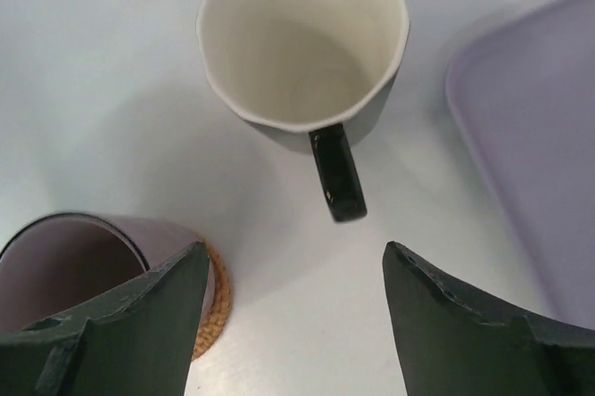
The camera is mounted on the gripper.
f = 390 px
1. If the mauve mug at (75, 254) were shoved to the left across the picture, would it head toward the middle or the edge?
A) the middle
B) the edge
B)
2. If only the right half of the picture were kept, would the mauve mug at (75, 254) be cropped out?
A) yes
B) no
A)
